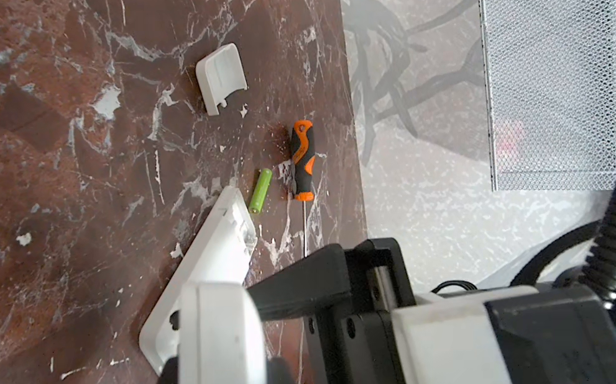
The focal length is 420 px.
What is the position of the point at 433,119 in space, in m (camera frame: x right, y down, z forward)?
(0.206, -0.121, 0.757)

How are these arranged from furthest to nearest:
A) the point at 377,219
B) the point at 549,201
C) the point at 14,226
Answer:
the point at 377,219
the point at 549,201
the point at 14,226

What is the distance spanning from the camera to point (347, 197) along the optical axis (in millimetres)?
665

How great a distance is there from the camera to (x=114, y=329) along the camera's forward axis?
8.25 inches

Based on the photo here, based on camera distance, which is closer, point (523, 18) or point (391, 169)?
point (523, 18)

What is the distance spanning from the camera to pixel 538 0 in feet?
2.139

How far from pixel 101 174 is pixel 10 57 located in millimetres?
68

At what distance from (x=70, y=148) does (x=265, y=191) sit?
0.201 meters

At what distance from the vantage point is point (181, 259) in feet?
0.871

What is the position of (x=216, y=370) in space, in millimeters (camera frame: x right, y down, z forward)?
(-16, 28, 73)

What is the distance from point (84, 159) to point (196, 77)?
0.383ft

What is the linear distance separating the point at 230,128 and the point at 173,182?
88 millimetres

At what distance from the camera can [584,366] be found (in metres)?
0.108

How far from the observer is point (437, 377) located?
0.109m

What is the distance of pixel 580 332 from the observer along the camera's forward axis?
0.363 feet

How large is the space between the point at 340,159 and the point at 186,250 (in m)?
0.404

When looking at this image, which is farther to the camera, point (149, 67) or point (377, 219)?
point (377, 219)

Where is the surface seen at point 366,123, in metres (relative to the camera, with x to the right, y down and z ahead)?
(0.100, -0.121, 0.788)

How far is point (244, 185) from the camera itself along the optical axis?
0.352m

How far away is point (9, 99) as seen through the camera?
0.499 ft

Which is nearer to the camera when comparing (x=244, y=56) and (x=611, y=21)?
(x=244, y=56)

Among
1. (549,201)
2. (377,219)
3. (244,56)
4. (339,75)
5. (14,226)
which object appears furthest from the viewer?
(377,219)

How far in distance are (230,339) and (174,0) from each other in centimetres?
24.6
